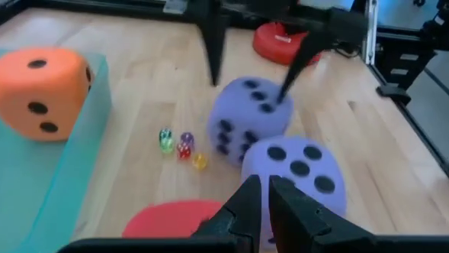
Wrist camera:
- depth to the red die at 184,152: 29.7 centimetres
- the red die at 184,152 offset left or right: 8.0 centimetres left
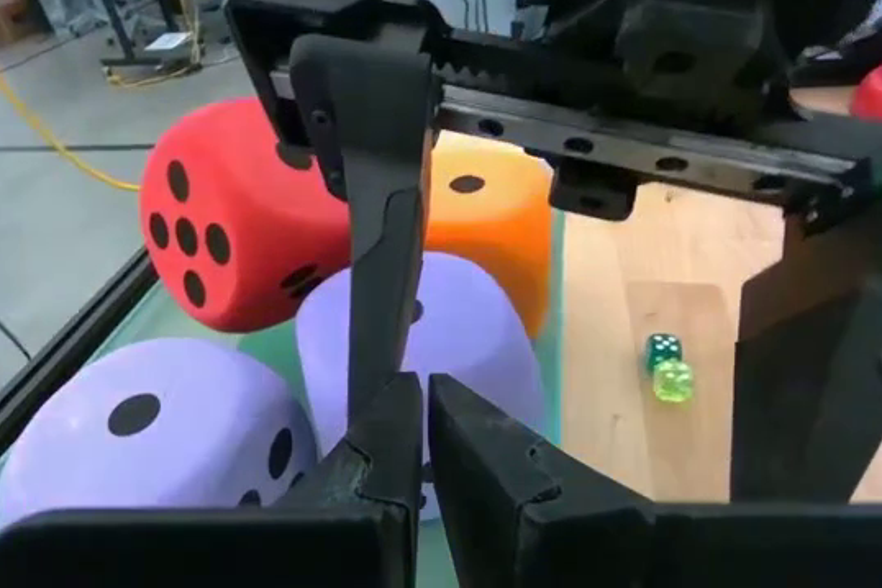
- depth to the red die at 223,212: 20.4 centimetres
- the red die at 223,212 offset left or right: 6.7 centimetres left
